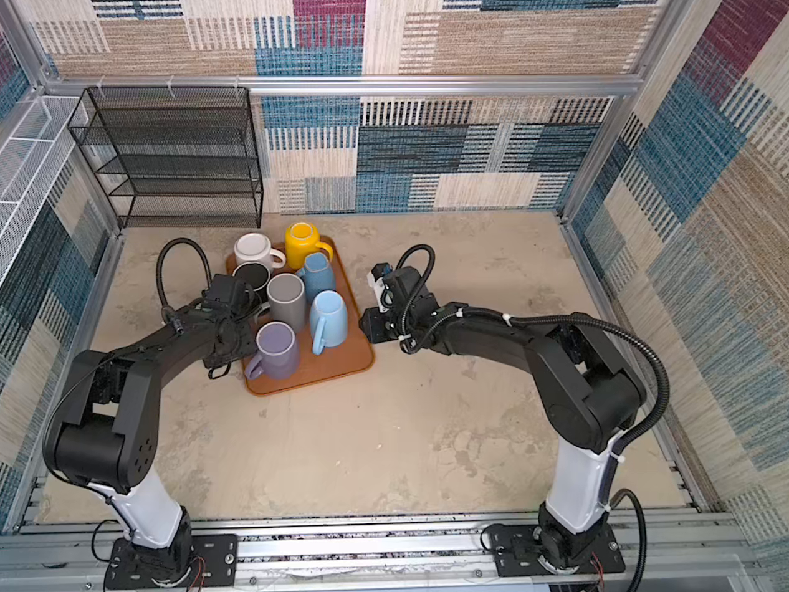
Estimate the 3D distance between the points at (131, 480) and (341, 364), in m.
0.542
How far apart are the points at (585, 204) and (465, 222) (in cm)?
30.1
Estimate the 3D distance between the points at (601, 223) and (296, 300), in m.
0.769
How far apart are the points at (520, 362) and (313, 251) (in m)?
0.555
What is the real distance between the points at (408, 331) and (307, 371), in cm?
28.2
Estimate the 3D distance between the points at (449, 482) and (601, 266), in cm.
66.3
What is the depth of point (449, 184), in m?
1.213
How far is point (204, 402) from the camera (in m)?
0.925
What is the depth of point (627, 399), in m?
0.520
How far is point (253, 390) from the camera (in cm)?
92.4
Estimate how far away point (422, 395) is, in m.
0.933
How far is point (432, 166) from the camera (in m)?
1.169
